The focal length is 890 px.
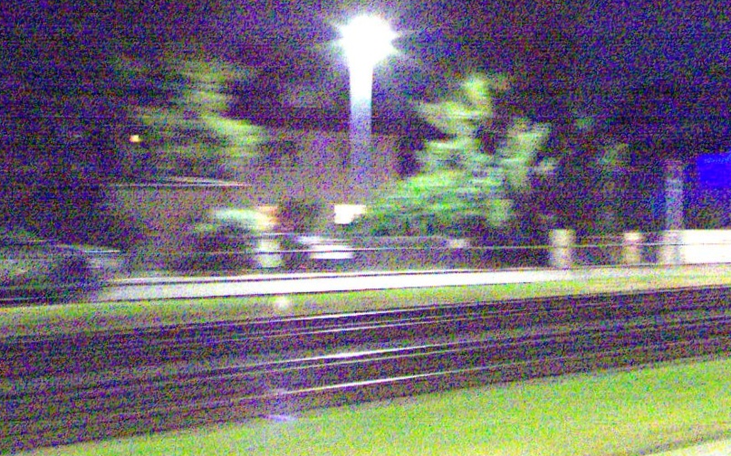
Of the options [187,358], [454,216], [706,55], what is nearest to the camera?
[187,358]

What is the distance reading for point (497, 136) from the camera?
27.2 metres

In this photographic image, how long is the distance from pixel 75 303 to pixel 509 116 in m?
16.8

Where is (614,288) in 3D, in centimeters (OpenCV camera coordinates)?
(481, 113, 1761)

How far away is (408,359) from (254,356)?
1.74 metres

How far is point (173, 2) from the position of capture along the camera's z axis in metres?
22.5

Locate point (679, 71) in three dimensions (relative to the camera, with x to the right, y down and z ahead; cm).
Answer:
(2289, -1102, 6621)

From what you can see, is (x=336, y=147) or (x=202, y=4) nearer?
(x=202, y=4)

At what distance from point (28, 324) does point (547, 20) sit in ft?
68.6

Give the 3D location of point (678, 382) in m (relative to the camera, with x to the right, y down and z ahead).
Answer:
(2.49, 1.18, 7.31)

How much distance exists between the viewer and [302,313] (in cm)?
1370

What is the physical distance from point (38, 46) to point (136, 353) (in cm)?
1025

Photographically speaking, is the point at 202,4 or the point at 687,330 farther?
the point at 202,4

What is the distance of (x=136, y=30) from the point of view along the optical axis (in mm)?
19588

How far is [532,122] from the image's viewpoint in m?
26.6

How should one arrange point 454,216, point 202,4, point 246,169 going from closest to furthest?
point 202,4
point 454,216
point 246,169

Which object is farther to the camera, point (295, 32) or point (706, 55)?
point (706, 55)

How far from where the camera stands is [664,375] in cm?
772

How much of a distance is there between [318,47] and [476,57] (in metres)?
19.4

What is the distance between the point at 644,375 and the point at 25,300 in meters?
9.50

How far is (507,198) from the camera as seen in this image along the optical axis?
1071 inches

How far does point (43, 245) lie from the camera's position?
1486 cm

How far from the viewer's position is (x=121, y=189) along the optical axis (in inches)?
840
